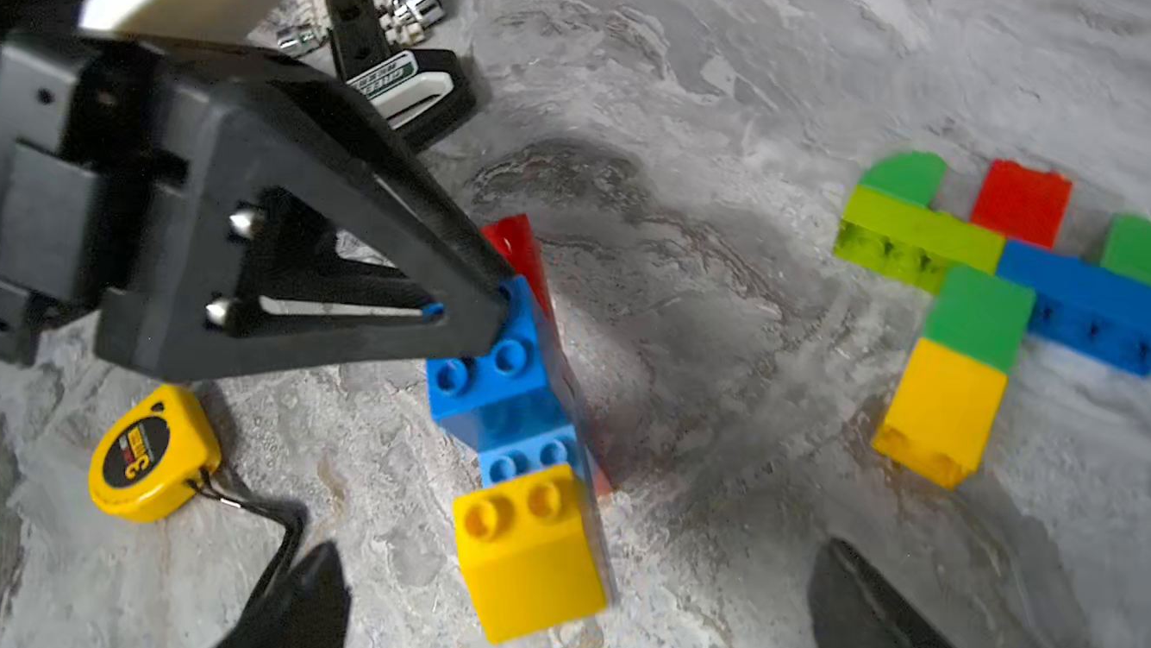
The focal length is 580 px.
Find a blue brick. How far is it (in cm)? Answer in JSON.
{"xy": [1129, 323], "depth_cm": 22.1}
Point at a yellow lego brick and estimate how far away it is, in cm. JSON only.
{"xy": [939, 420], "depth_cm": 21.8}
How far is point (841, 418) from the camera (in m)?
0.256
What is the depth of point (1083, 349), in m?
0.244
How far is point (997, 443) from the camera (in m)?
0.239
